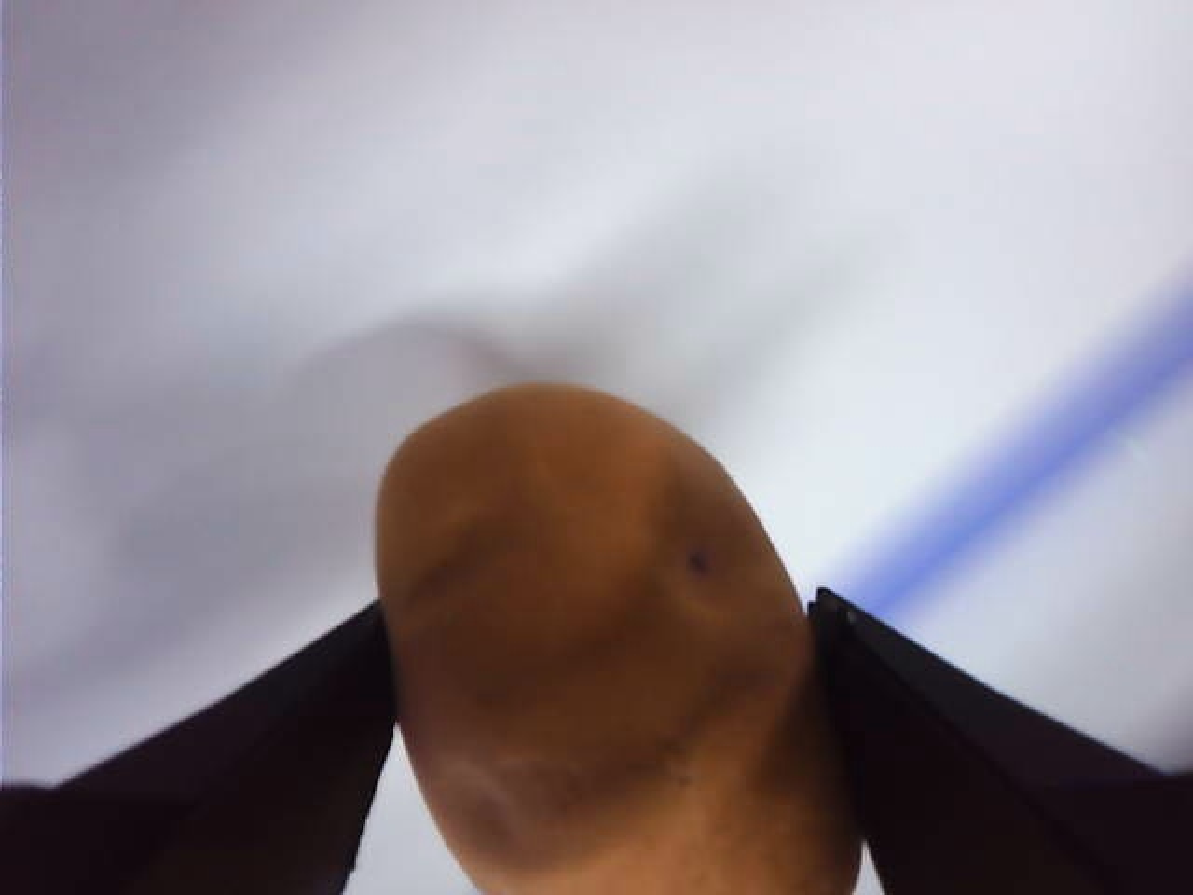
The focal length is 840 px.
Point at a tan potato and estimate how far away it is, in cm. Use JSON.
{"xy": [616, 731], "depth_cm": 9.1}
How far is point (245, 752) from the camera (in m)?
0.08
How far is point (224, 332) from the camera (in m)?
0.15
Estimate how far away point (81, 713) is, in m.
0.16
